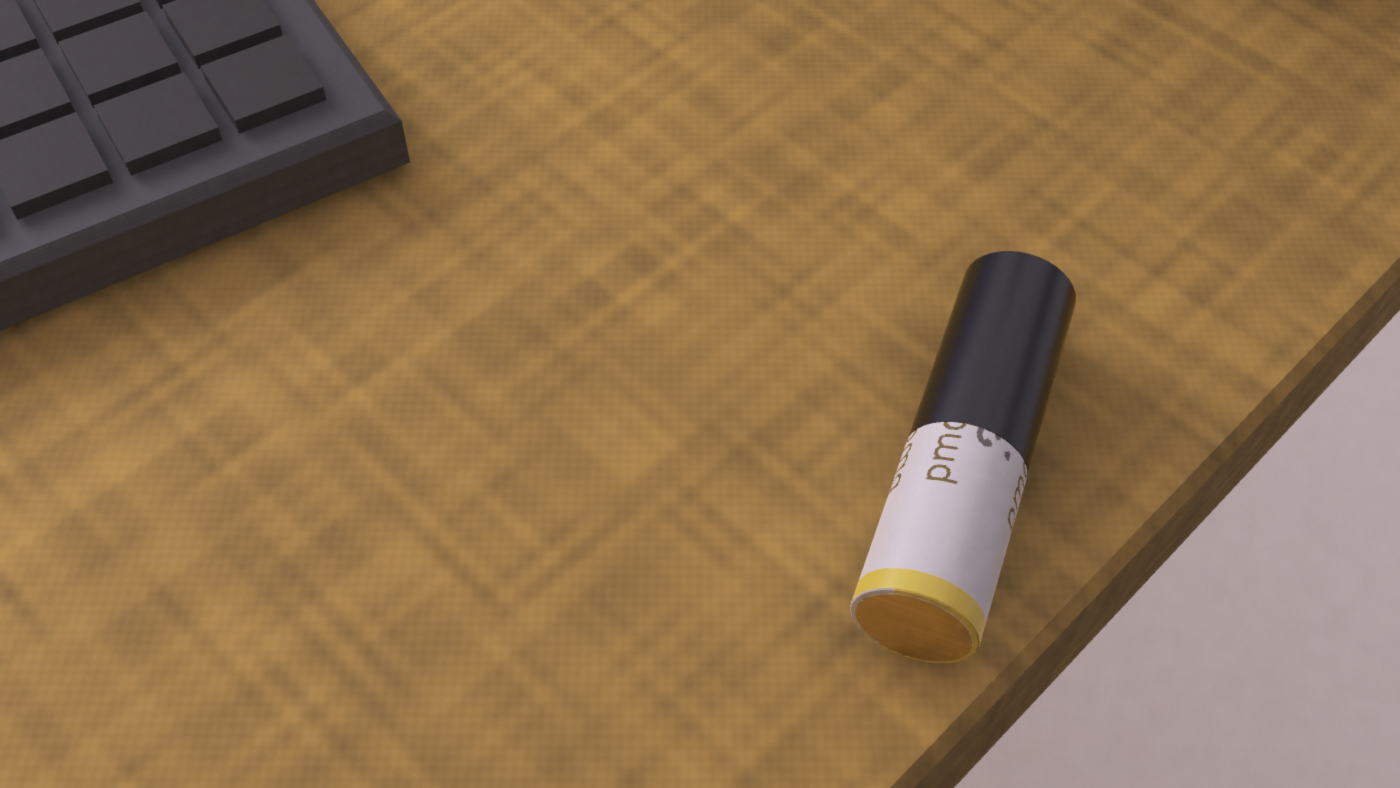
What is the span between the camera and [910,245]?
259mm

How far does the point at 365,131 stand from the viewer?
0.26m

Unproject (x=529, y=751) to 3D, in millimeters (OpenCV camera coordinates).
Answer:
(-23, 49, 204)

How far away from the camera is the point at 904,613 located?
7.98 inches

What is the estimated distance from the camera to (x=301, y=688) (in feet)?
0.69

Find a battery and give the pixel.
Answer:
(966,461)

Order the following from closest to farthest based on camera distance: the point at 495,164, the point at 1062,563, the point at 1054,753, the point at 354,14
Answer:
the point at 1062,563 < the point at 495,164 < the point at 354,14 < the point at 1054,753

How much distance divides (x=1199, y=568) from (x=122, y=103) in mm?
1052

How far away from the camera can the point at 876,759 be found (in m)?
0.20

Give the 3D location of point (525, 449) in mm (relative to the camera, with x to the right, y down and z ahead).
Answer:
(-27, 9, 233)

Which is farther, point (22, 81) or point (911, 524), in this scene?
point (22, 81)

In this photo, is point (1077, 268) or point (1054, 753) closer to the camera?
point (1077, 268)

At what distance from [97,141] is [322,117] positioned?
0.123ft

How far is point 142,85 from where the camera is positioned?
0.26 meters

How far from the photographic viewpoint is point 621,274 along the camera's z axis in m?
0.26

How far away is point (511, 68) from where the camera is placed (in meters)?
0.28

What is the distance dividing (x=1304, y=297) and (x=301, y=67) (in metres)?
0.18

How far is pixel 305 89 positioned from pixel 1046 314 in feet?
0.43
